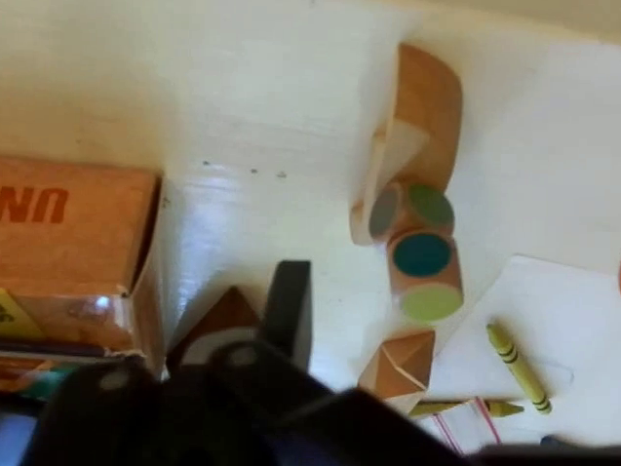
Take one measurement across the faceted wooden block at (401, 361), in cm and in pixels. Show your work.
Real size ≈ 2.6 cm
Edges: (377, 348), (429, 377)
Size in the image = √((429 − 377)² + (377 − 348)²) = 60 px
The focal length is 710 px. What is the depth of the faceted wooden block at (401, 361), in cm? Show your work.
Distance = focal length × real size / size in the image = 710 × 2.6 / 60 = 30.8 cm
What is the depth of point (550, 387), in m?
0.349
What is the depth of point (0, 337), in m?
0.215
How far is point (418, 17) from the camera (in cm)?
20.1
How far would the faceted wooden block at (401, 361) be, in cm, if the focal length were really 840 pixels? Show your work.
Distance = focal length × real size / size in the image = 840 × 2.6 / 60 = 36.4 cm
